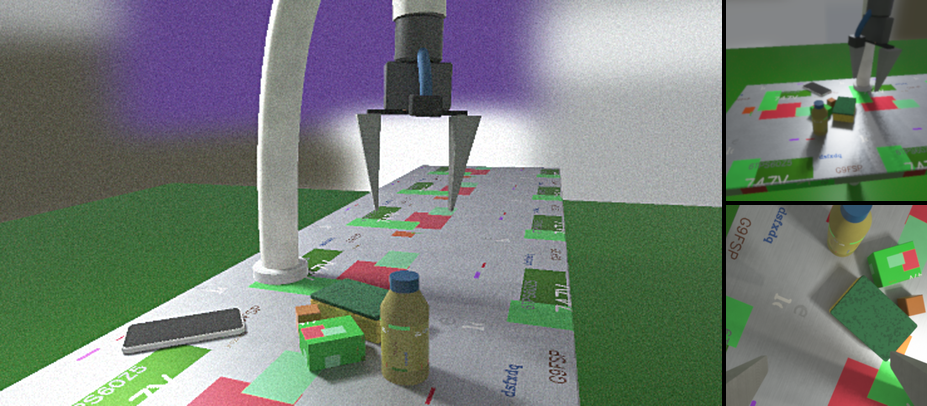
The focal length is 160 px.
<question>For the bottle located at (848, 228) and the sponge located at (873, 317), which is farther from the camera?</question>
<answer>The sponge</answer>
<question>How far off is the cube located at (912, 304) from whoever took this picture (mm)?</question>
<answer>Approximately 233mm</answer>
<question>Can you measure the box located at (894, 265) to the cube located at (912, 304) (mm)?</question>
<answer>Approximately 66mm</answer>
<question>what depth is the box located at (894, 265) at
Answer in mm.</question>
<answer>Approximately 226mm</answer>
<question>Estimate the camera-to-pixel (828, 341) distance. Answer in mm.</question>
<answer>Approximately 259mm</answer>
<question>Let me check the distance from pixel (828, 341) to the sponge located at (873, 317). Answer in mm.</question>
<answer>Approximately 83mm</answer>
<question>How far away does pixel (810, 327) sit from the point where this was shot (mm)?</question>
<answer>Approximately 257mm</answer>
